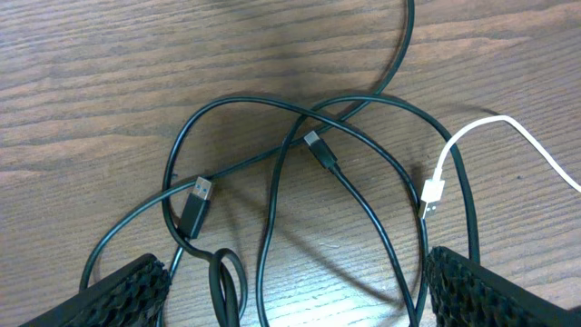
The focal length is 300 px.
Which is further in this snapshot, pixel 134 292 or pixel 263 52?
pixel 263 52

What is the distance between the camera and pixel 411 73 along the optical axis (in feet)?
0.712

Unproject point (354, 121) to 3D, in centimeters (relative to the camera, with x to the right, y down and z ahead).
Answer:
(4.4, -3.1, 21.1)

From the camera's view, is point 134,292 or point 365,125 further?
point 365,125

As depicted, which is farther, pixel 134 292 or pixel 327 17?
pixel 327 17

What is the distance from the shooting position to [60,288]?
191mm

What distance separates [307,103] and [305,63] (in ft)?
0.101

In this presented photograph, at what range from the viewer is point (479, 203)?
203 mm

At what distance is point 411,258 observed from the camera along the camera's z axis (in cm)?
19.7

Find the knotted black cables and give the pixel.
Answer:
(323, 155)

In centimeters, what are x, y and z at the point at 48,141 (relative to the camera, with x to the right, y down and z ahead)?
(-17.3, -1.6, 20.6)

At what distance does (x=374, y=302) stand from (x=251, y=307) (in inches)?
3.15

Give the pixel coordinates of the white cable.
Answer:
(432, 190)

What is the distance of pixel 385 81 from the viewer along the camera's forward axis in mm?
211

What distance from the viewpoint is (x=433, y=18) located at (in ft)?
0.735

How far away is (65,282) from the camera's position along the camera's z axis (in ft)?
0.628

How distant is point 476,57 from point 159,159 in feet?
0.799

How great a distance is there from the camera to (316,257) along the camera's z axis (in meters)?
0.196
